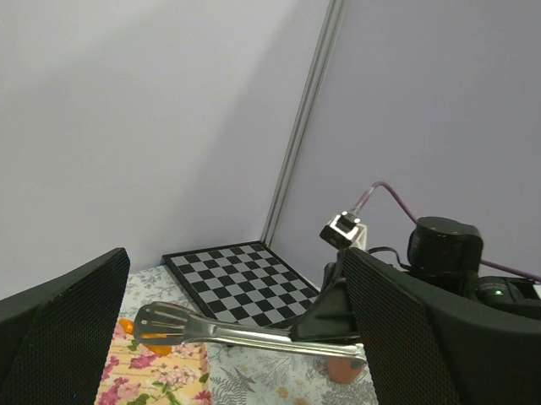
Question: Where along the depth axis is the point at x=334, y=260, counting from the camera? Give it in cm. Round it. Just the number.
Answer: 103

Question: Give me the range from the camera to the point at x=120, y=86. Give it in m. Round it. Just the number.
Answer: 0.63

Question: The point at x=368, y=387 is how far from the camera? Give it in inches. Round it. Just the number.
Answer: 28

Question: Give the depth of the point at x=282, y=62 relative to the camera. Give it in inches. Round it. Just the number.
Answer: 35

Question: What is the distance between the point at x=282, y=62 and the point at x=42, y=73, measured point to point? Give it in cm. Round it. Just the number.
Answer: 54

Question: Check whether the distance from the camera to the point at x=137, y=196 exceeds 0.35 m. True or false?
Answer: true

